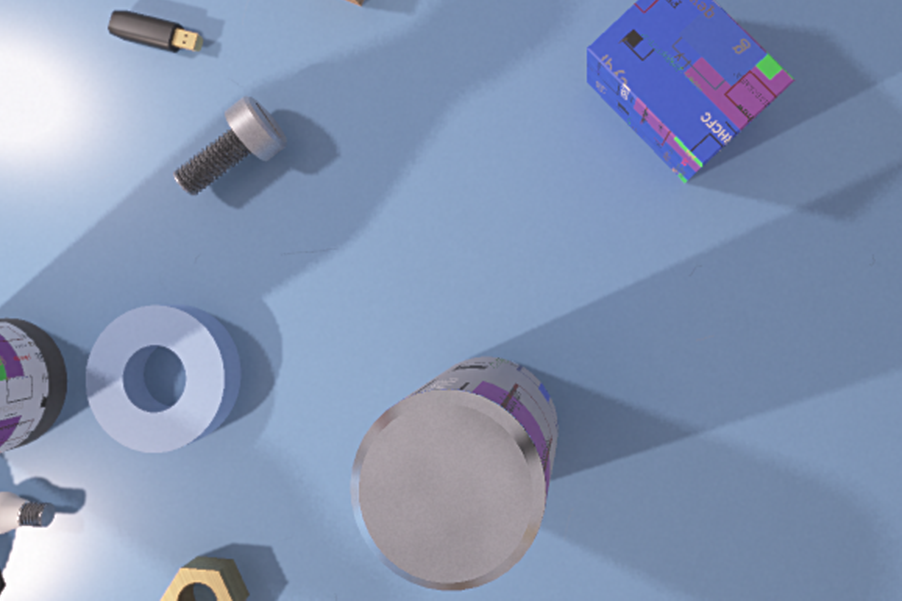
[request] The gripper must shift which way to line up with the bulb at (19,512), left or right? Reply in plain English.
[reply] To bring the tool in line with the bulb at (19,512), nudge it left.
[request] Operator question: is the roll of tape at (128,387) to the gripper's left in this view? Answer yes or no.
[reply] yes
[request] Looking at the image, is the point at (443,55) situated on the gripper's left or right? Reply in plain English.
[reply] To grasp the point at (443,55), the jaws have to slide left.
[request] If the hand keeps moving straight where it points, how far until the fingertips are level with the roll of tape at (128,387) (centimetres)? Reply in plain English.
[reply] The along-axis distance from the fingertips to the roll of tape at (128,387) works out to 24.4cm.
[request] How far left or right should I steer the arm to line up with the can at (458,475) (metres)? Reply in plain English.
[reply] I need to move sideways to line up with the can at (458,475), and the move is 0.011m to the left.
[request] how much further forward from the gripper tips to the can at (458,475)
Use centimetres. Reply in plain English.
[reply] Ignoring sideways offset, the can at (458,475) is ahead of the fingertips along the gripper's pointing direction by 13.4cm.
